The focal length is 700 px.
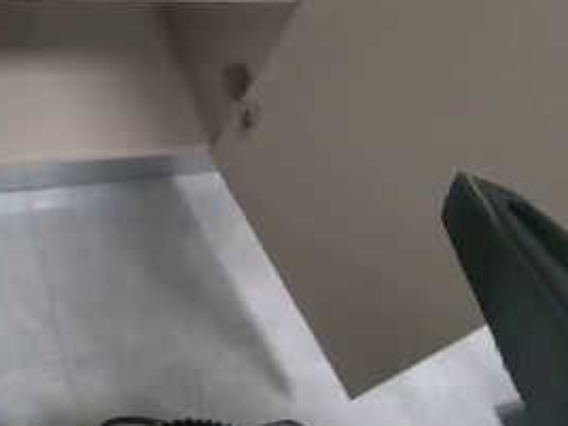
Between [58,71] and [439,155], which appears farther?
[58,71]

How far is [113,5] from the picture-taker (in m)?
1.064

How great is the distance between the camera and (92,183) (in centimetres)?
101.0

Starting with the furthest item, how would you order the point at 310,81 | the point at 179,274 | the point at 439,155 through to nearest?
the point at 179,274 → the point at 310,81 → the point at 439,155

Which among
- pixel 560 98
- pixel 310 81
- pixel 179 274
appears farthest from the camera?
pixel 179 274

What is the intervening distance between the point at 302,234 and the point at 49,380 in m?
0.382

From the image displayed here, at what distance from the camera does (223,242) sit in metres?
1.079

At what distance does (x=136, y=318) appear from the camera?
3.143 feet

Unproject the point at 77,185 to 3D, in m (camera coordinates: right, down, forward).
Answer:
(-0.307, -0.042, 0.997)

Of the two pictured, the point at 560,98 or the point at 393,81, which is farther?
the point at 393,81

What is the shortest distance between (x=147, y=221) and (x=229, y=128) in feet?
0.610

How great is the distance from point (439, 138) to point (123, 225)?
0.485 m

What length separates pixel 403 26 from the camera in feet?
2.406

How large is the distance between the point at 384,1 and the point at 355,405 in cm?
60.6

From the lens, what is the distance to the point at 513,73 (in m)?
0.653

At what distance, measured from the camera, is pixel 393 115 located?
76.6cm

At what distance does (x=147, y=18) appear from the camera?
1.091 m

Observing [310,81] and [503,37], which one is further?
[310,81]

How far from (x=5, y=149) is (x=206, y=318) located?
0.379 m

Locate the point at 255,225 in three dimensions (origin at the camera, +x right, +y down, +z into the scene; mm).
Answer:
(-45, 18, 999)

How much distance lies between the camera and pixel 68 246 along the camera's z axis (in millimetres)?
951

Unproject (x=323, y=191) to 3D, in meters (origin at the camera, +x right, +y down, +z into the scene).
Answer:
(0.043, -0.026, 0.874)

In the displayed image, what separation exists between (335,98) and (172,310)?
38.5 cm
